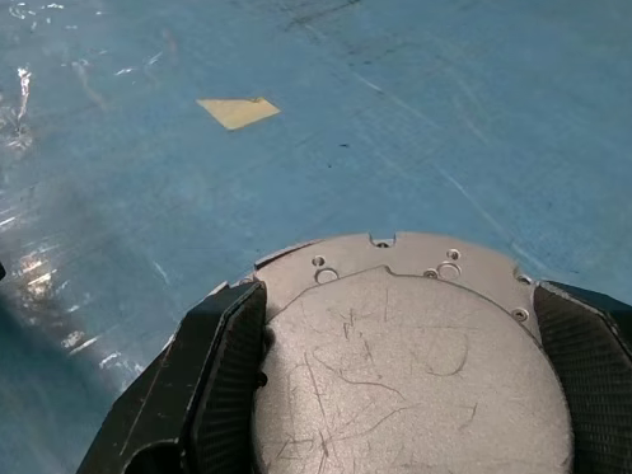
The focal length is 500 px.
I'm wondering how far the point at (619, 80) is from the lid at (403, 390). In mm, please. 222mm
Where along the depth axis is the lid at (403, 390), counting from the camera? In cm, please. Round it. Close to 8cm.
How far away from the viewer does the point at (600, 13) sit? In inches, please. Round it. The depth is 11in.
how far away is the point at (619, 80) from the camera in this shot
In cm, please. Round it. Somewhere near 23cm.
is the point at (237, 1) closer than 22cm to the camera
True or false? false
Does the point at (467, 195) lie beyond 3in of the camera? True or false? true
